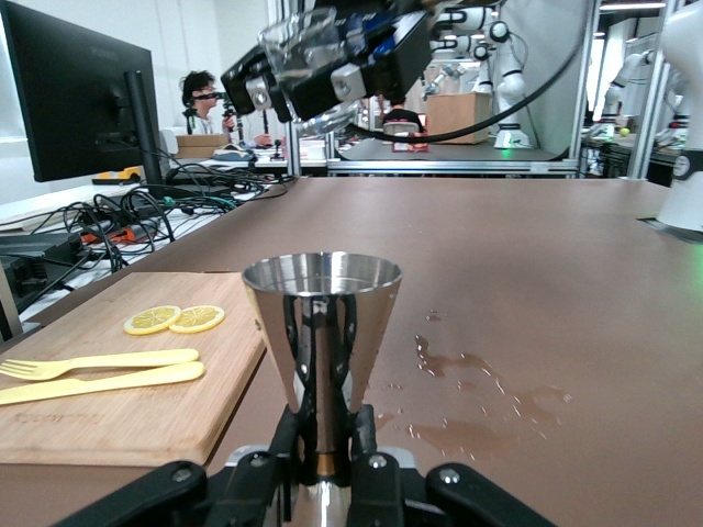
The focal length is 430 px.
Point (421,280): how much farther than point (617,495) (cm)? Round it. Answer in JSON.

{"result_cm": 34}

Which would the camera see as farther away: point (614,301) or point (108,481)? Answer in JSON.

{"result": "point (614,301)"}

i need the depth for point (312,266)
Give it in cm. Round it. Answer in JSON.

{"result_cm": 14}

Is it point (2,403) or point (159,273) that's closer to the camera? Answer in JSON.

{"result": "point (2,403)"}

Judging from the image, how far is point (617,495) from point (312,266) (cm)? Round it. Answer in JSON.

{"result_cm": 25}

What's the straight distance from point (614,301) over to point (159,273) (cm)? Round it. Answer in JSON.

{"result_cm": 60}

